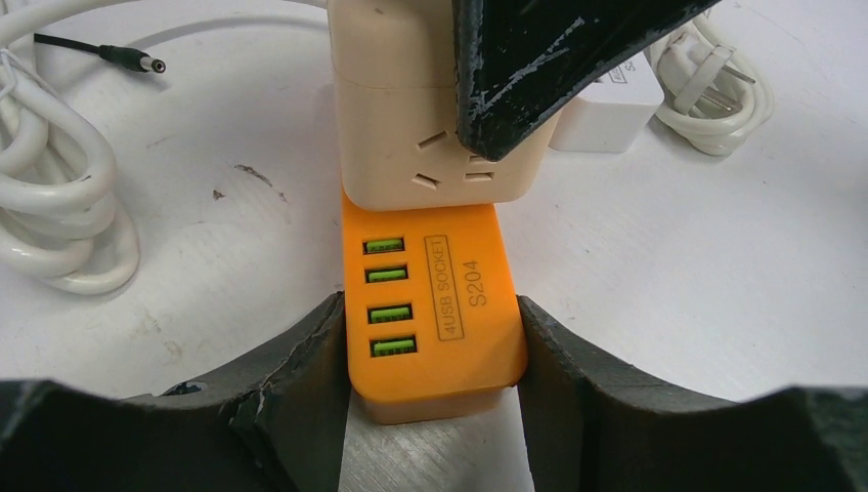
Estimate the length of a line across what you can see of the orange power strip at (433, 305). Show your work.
Real size ~ 4.8 cm
Opposite edges: (346, 311), (516, 301)
Size in the image = sqrt((516 - 346)**2 + (311 - 301)**2) = 170 px
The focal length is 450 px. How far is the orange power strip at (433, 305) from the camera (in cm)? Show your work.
Distance = focal length * real size / size in the image = 450 * 4.8 / 170 = 12.7 cm
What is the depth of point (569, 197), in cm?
20.4
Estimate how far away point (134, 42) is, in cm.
20.4
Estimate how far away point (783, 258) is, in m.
0.208
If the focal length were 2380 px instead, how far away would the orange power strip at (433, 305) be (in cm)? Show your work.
Distance = focal length * real size / size in the image = 2380 * 4.8 / 170 = 67.2 cm
